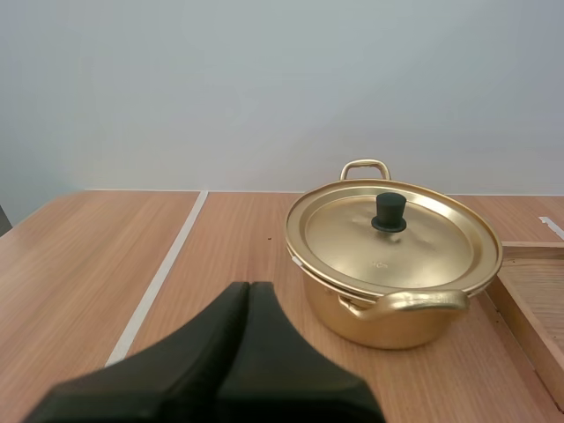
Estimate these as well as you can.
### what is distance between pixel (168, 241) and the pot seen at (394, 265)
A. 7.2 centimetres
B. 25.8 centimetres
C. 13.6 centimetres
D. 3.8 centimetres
B.

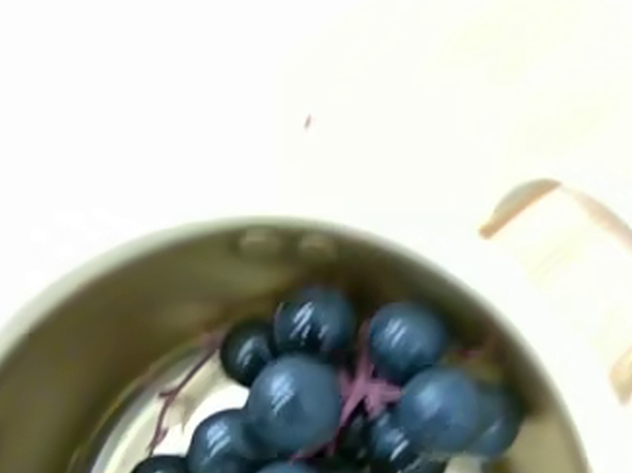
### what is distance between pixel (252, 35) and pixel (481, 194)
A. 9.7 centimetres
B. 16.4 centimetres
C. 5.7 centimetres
A.

